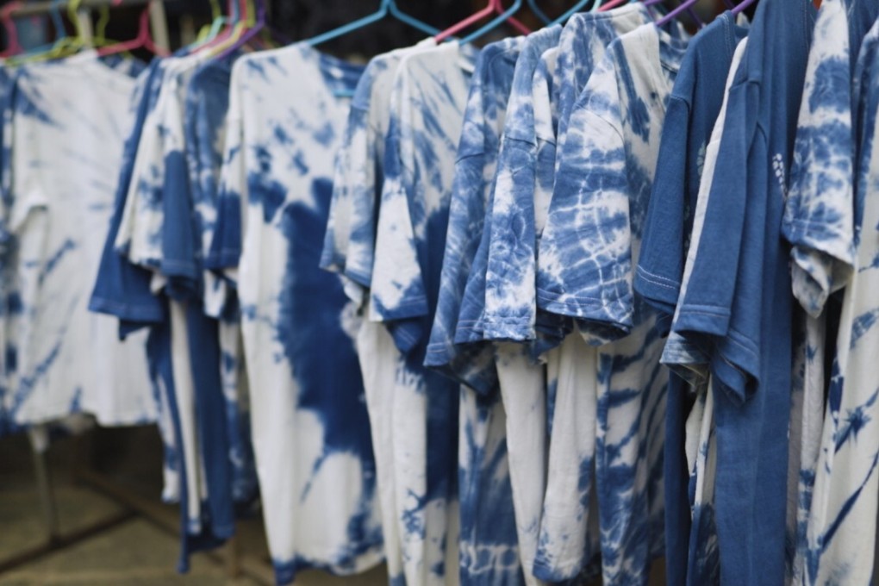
**How far do you reckon the rack leg seen at (44, 482) is from the hanging garment seen at (171, 280), in m? Roughly is fine. Answer in JSON.**
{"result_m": 0.7}

**How far do you reckon the spot at (178, 119) is from the short sleeve seen at (589, 220), in m? Roughly is fine. Answer in JSON.**
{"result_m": 0.6}

**How far do you reckon the spot at (531, 96) is from the spot at (269, 94), in m? Roughly is fine. Answer in JSON.**
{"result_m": 0.4}

**From where the camera is, is the hanging garment seen at (171, 280) the more distant one compared to the rack leg seen at (44, 482)? Answer in JSON.**
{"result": false}

**Which is nearest the camera out of the short sleeve seen at (589, 220) and the spot at (269, 94)? Answer in JSON.**
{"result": "short sleeve seen at (589, 220)"}

**Report the depth value at the spot at (178, 119). Answer in m. Roughly is fine. Answer in JSON.**
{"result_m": 1.3}

**Which is nearer in depth, the spot at (531, 96) or the spot at (848, 248)? Answer in JSON.**
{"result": "spot at (848, 248)"}

